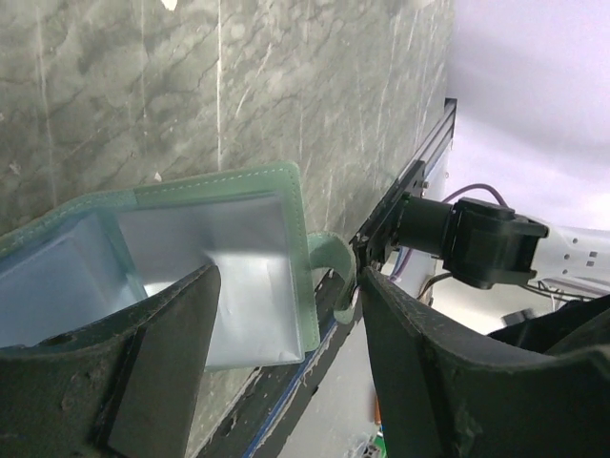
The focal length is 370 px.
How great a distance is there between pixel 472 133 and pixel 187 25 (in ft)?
1.972

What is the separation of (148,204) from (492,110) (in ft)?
2.045

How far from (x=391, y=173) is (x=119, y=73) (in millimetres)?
336

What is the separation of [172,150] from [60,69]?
0.051 metres

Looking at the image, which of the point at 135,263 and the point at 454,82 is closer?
the point at 135,263

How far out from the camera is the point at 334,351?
387 mm

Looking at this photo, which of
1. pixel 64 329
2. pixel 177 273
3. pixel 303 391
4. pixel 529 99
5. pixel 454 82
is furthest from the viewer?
pixel 454 82

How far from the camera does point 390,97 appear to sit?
36.9 cm

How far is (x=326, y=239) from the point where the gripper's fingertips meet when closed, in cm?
2.1

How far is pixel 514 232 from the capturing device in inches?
14.44

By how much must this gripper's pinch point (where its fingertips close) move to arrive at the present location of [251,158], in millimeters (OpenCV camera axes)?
(-31, -59, 58)

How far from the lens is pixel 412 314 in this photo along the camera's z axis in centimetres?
9.3

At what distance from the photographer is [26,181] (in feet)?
0.379

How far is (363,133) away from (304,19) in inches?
5.10

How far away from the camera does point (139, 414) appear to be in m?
0.078

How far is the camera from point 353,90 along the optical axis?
0.295 metres

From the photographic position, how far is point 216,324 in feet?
0.535

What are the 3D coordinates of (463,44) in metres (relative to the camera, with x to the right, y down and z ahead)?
(0.245, -0.287, 0.568)

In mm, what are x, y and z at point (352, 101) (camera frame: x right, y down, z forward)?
(39, -104, 298)

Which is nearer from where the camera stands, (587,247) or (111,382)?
(111,382)

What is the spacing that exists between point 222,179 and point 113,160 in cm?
4.4

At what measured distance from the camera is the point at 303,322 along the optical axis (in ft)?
0.542

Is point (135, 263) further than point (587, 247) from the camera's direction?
No

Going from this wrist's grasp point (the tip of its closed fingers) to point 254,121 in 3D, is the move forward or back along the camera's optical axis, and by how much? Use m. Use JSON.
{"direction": "forward", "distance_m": 0.052}

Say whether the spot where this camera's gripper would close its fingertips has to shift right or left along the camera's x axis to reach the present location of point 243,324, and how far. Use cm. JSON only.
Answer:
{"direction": "left", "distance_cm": 2.8}

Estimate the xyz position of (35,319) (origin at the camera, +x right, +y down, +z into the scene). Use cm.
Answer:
(-8.5, 2.8, 11.8)

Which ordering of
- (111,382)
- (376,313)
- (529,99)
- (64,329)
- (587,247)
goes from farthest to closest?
1. (529,99)
2. (587,247)
3. (64,329)
4. (376,313)
5. (111,382)
